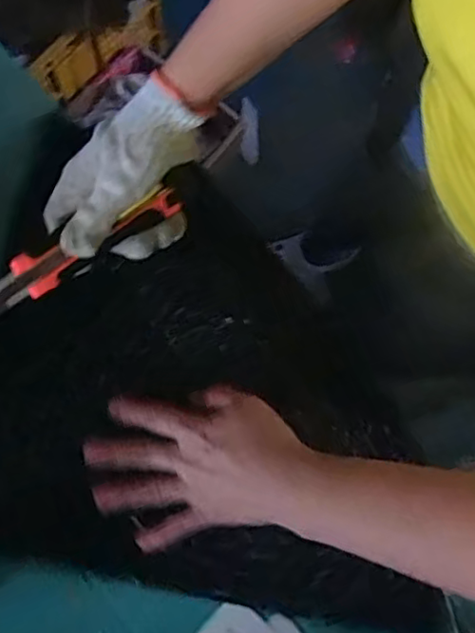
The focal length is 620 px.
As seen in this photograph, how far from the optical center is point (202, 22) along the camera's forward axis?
0.366m

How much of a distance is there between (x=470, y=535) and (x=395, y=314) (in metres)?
0.446

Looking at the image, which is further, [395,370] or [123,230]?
[395,370]

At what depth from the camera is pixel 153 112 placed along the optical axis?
382 mm

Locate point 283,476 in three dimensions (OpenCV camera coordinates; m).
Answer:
(0.027, 0.094, 0.389)

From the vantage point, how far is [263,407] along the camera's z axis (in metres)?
0.416

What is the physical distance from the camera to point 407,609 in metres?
0.444

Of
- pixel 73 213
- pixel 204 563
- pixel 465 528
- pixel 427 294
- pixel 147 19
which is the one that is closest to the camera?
pixel 465 528

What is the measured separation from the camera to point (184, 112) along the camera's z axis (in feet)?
1.261

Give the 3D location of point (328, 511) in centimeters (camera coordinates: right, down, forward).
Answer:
(5.0, 10.9, 37.2)

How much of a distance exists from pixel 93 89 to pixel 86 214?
0.783 metres

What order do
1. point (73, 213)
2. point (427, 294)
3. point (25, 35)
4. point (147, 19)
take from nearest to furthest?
point (73, 213) < point (427, 294) < point (25, 35) < point (147, 19)

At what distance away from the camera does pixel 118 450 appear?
17.65 inches

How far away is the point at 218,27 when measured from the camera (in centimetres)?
36.3

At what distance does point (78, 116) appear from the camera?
1.075 meters

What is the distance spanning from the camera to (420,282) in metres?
0.747

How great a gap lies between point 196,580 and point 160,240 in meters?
0.237

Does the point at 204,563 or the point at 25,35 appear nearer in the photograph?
the point at 204,563

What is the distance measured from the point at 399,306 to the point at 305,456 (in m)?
0.409

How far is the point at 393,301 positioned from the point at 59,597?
48.9 centimetres

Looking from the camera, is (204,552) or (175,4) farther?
(175,4)

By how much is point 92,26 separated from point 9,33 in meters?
0.146

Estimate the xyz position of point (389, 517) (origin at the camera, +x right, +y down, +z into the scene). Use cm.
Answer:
(8.1, 10.6, 35.5)
